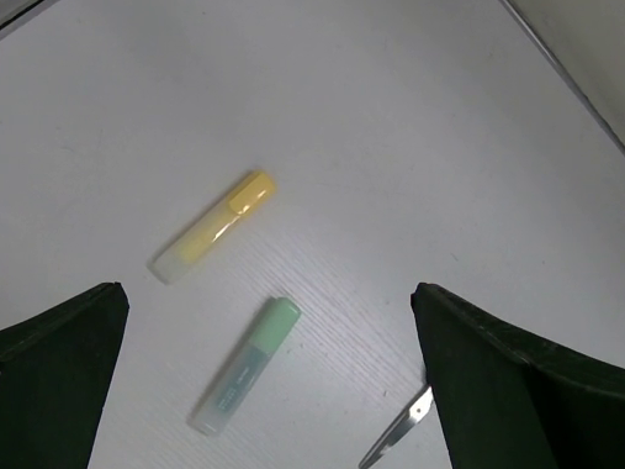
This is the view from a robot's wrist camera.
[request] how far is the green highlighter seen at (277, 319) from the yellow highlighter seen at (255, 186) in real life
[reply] 11 cm
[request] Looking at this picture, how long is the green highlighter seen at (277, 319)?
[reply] 12 cm
